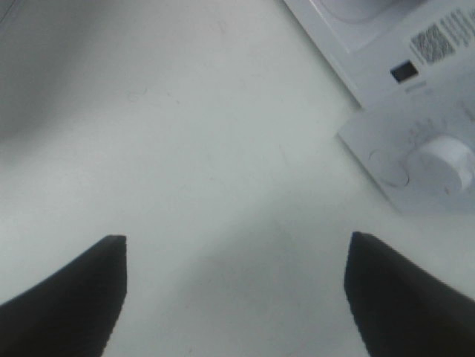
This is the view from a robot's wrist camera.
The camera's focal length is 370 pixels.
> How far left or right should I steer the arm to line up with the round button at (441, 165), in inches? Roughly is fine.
My estimate is 5 inches right.
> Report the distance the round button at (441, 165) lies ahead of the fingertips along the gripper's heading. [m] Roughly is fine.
It's 0.11 meters.
